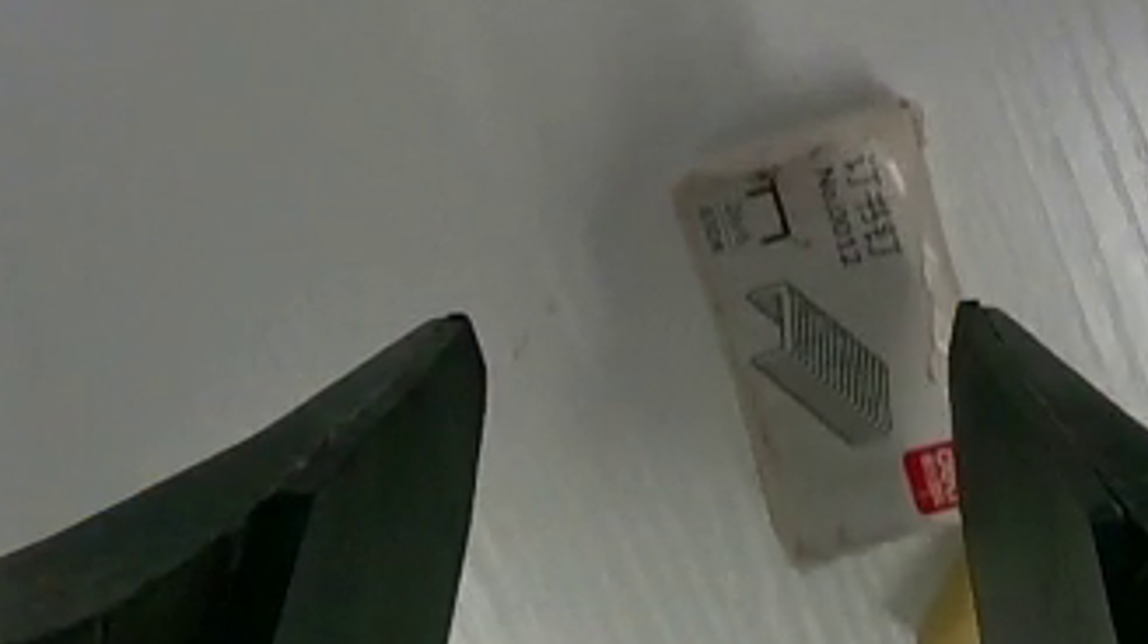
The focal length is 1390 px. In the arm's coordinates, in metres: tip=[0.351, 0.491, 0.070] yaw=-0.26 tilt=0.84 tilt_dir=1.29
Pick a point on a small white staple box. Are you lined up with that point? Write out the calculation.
Small white staple box: pixel (824, 327)
Going straight down, the gripper lands at: (718, 312)
Gap right in the image ≈ 0.013 m
Gap up in the image ≈ -0.002 m
Image right, in the arm's axes = (cos(yaw), sin(yaw)) = (cos(-0.26), sin(-0.26)) = (0.966, -0.257)
Image up, in the arm's axes = (-sin(yaw), cos(yaw)) = (0.257, 0.966)
Move = gap right * image right + gap up * image up = 0.013 * (0.966, -0.257) + (-0.002) * (0.257, 0.966) = (0.012, -0.005) m
Goal = tip + move = (0.351, 0.491) + (0.012, -0.005) = (0.363, 0.486) m
Distance to move = sqrt(0.012^2 + (-0.005)^2) = 0.013 m
Lined up (within 0.02 m)? 0.013 < 0.02, so yes
